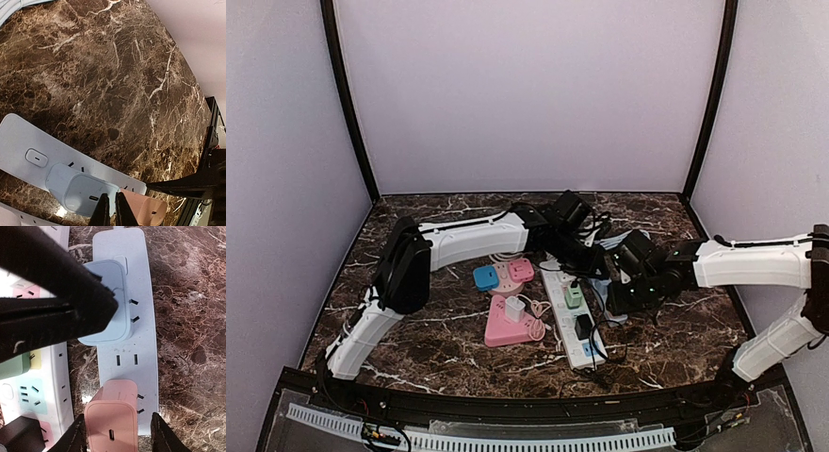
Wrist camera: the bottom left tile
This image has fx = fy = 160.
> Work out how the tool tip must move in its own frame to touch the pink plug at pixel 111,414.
Left by 0.3 centimetres, up by 2.2 centimetres and back by 1.1 centimetres.
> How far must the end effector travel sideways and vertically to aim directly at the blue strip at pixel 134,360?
Right by 1.1 centimetres and up by 2.4 centimetres.
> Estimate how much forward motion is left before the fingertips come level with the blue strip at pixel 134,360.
~3.5 centimetres.
